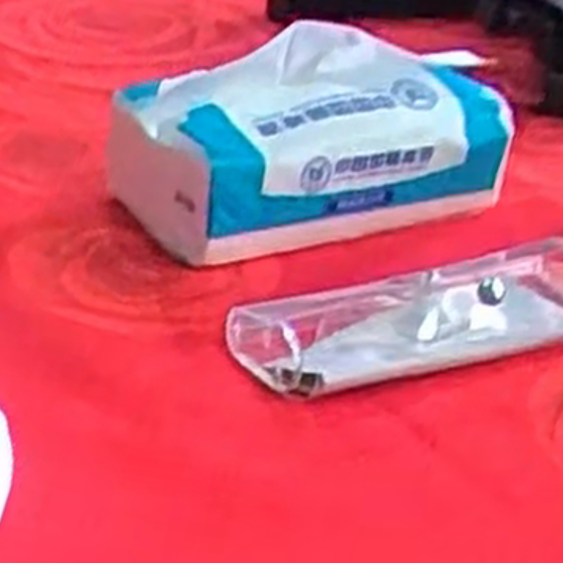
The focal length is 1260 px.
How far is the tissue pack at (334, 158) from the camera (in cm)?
56.1
